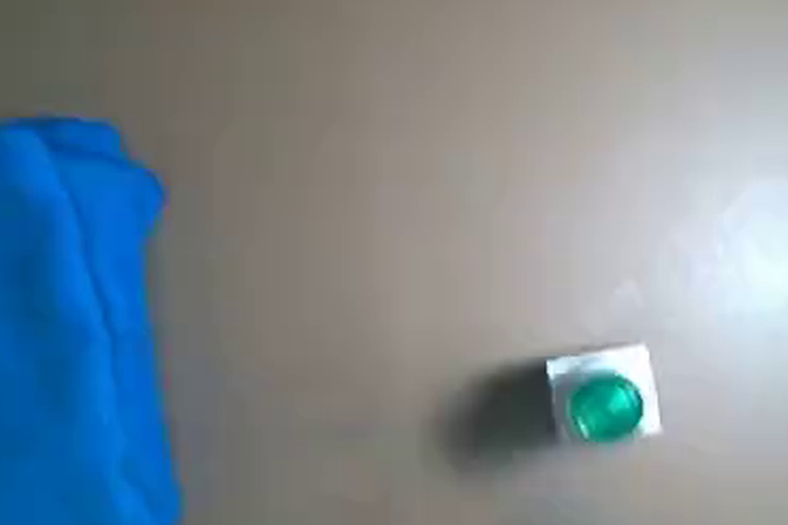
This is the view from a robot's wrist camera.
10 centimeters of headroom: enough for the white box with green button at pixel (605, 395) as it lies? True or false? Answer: true
